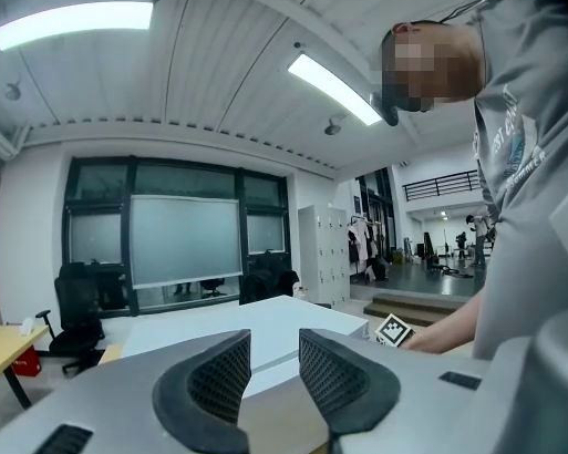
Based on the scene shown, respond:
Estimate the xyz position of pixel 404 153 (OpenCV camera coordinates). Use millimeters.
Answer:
(2181, -1385, 2618)

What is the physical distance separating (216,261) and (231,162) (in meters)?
1.669

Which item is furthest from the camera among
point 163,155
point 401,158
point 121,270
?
point 401,158

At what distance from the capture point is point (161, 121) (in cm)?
177.0

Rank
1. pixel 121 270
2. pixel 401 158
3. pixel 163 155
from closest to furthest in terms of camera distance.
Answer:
1. pixel 121 270
2. pixel 163 155
3. pixel 401 158

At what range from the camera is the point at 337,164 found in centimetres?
361.9

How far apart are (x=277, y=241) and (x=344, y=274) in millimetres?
1437

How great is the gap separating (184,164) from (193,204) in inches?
26.56

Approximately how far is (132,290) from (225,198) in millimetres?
2005

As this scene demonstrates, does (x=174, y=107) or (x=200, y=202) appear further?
(x=200, y=202)

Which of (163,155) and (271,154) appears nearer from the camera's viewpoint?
(163,155)

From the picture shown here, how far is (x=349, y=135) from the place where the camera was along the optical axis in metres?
2.586

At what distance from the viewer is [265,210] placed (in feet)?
10.120

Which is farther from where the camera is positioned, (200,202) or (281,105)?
(200,202)

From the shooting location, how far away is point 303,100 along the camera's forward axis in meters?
1.859

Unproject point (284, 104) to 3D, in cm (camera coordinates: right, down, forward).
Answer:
(1.5, -156.5, 192.4)

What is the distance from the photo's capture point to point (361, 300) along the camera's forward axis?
2.998 m

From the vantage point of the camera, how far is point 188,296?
7.211 feet

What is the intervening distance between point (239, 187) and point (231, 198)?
23.8 centimetres

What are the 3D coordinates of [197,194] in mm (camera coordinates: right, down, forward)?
(-1382, -554, 2508)

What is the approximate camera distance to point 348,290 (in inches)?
118.92

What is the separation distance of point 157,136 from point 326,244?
9.864 ft

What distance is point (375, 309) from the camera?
2.326m
